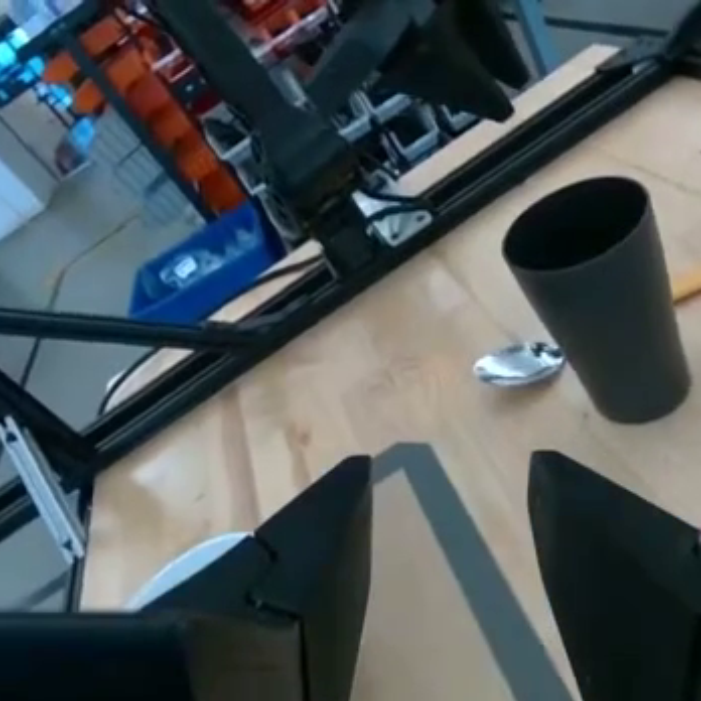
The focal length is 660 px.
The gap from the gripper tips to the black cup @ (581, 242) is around twenty-eight centimetres.
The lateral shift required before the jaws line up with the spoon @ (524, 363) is nine centimetres right.
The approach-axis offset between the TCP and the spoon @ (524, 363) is thirty-three centimetres.
